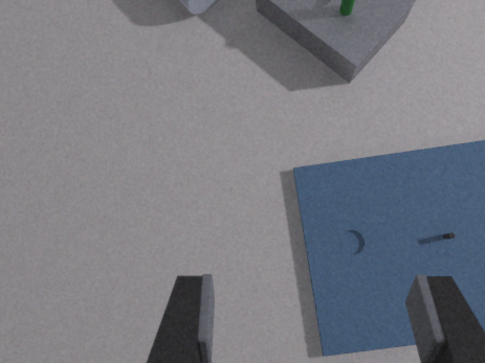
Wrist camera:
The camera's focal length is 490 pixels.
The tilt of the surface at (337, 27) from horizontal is 0°.
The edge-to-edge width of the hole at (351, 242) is 2 cm.
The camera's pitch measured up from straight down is 10°.
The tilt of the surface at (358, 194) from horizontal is 0°.
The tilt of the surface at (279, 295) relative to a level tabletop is 0°.
